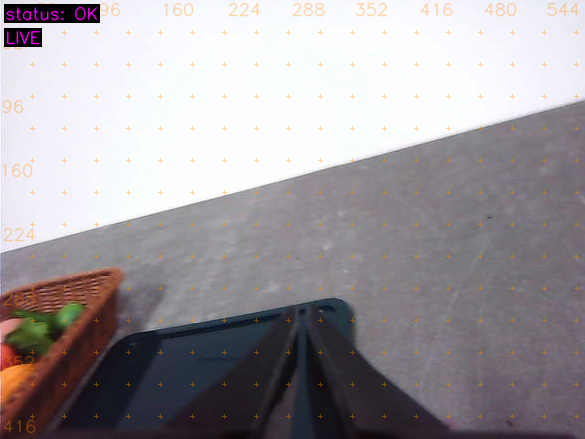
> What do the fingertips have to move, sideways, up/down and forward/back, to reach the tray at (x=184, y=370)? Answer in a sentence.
The end effector reaches the tray at (x=184, y=370) with its fingertips after moving 11.0 cm left, 20.4 cm down and 20.8 cm forward.
